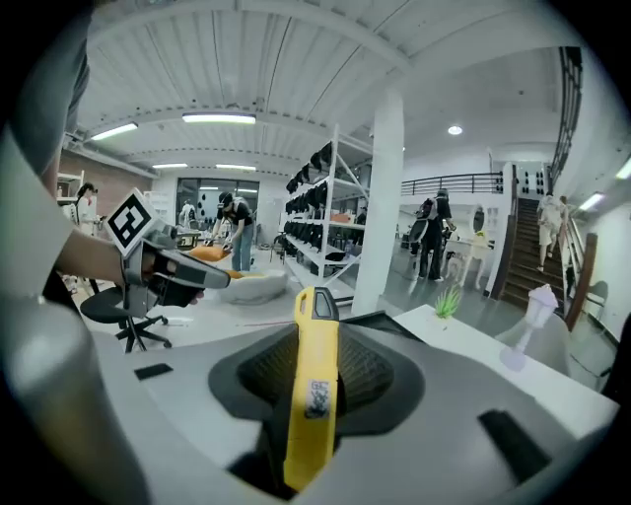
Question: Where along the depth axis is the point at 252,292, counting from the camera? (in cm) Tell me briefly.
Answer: Roughly 164 cm from the viewpoint.

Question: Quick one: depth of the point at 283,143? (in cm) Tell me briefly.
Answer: Looks like 328 cm.

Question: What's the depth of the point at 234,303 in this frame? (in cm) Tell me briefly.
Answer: 167 cm.

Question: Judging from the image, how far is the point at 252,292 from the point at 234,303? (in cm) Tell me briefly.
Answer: Straight line: 33 cm.

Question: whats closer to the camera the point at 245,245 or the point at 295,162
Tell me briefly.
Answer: It's the point at 245,245.

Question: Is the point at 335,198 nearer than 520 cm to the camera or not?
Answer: yes

